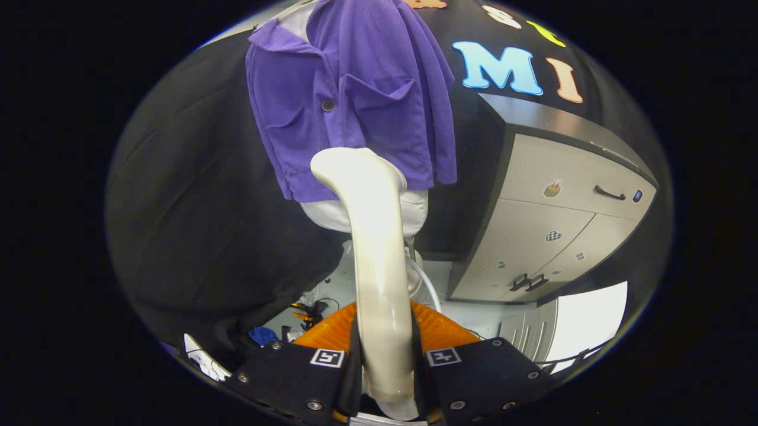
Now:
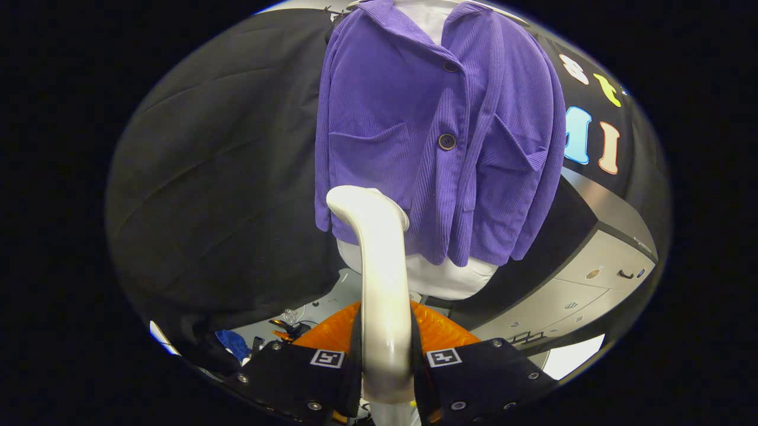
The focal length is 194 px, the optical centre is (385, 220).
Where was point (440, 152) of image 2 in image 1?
[325, 114]
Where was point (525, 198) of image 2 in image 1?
[414, 123]
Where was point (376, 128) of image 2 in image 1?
[290, 114]
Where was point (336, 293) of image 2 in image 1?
[344, 265]
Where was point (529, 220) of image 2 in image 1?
[437, 143]
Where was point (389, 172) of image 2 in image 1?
[309, 139]
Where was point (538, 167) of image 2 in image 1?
[401, 95]
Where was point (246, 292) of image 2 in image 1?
[262, 283]
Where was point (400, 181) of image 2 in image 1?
[316, 143]
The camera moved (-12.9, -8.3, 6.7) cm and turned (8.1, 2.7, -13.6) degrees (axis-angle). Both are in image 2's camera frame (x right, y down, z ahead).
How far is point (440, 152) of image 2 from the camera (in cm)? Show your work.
In image 1: (325, 114)
Lens distortion: too large to triangulate
Estimated depth ≈ 21.0 cm
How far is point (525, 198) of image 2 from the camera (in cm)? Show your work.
In image 1: (414, 123)
Lens distortion: too large to triangulate
Estimated depth ≈ 21.4 cm
